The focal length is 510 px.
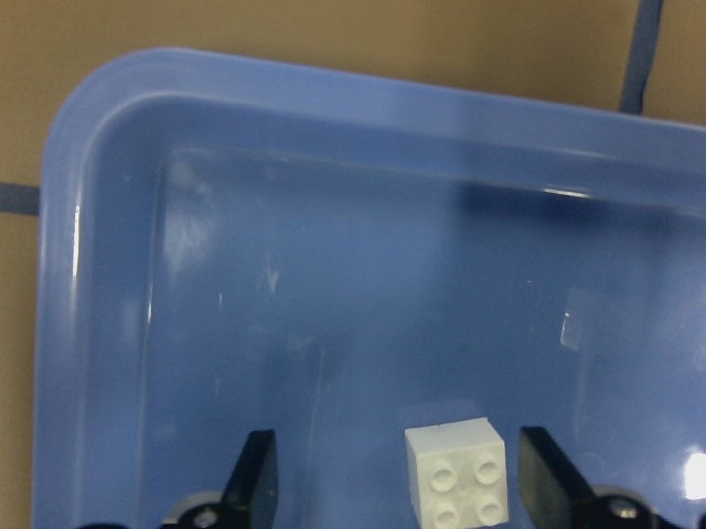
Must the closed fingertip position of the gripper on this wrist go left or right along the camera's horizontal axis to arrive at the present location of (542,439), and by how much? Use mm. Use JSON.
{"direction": "right", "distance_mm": 39}

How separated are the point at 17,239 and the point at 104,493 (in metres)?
0.091

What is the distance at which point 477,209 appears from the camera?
18.6 centimetres

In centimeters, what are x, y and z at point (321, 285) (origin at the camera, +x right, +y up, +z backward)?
(-1.2, -0.7, -18.4)

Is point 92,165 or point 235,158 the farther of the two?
point 235,158

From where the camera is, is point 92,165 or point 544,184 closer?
point 92,165

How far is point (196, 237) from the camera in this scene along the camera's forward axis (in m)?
0.177

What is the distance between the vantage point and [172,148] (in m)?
0.168

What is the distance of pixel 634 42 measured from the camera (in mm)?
184

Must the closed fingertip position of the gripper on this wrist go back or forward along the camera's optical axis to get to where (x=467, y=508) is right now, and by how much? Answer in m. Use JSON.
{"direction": "forward", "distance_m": 0.019}

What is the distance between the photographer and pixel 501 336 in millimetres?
195

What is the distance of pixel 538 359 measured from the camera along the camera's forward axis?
0.650 feet

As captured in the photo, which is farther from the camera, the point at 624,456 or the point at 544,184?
the point at 624,456

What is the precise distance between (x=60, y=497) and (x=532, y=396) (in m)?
0.167

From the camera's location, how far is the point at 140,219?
169mm

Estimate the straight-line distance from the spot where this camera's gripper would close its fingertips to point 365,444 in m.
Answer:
0.038

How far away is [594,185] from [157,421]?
0.180 metres

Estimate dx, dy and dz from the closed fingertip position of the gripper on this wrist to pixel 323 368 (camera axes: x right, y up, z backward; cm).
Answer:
(-2.4, 2.0, -2.9)

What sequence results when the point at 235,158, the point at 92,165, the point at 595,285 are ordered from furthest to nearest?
the point at 595,285
the point at 235,158
the point at 92,165

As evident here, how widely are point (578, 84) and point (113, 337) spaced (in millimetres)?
183

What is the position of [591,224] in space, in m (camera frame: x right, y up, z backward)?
(0.088, 0.016, -0.192)

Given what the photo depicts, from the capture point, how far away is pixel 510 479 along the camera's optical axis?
0.205 metres

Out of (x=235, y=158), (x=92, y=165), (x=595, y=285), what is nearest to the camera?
(x=92, y=165)

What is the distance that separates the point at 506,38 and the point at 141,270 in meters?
0.150

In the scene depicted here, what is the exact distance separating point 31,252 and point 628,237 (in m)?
0.215

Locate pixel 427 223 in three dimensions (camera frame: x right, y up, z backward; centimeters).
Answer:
(2.6, 1.6, -18.5)

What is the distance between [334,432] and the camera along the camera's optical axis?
0.635ft
